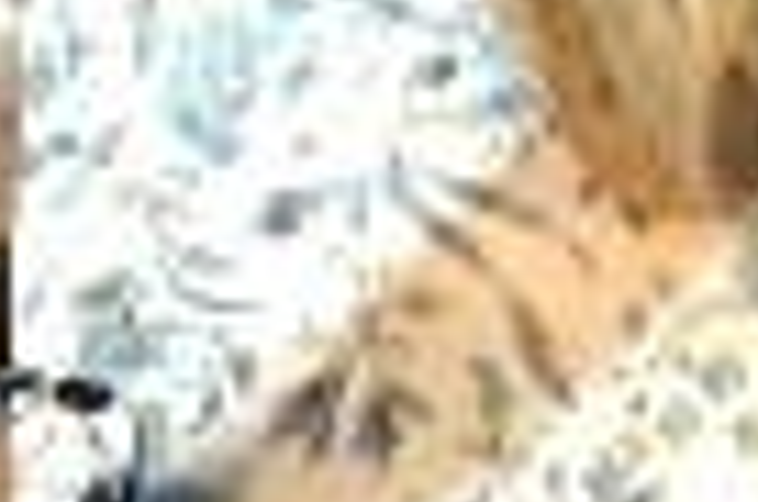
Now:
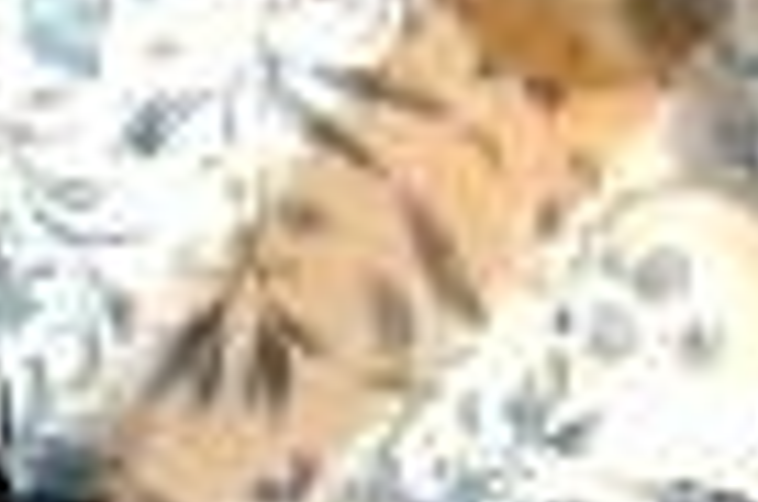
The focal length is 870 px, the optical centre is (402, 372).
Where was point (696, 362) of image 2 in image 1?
[747, 448]
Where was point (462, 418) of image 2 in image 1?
[546, 484]
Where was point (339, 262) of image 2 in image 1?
[448, 344]
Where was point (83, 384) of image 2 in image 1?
[202, 431]
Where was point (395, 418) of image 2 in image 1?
[488, 480]
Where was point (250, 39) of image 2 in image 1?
[381, 146]
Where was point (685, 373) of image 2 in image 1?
[737, 457]
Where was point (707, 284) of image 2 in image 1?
out of view
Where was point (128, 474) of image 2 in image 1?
out of view
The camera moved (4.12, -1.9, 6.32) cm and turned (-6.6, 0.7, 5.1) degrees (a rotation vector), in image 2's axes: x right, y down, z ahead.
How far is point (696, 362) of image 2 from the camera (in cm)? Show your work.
Same point in image 1: (747, 448)
Lens distortion: too large to triangulate
Depth ≈ 31.6 cm
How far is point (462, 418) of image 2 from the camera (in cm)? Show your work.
Same point in image 1: (546, 484)
Lens distortion: small
Corrected for the turn = (546, 484) rotated by (6.6, -0.7, -5.1) degrees = (539, 371)
Shift in x = 539 - 462 = 77 px
Pixels from centre = 539 - 402 = 137 px
Depth = (focal length × move right - pixels from centre × move ahead) / shift = (870 × 4.12 - 137 × 6.32) / 77 = (3584.4 - 865.84) / 77 = 2718.56 / 77 = 35.3 cm
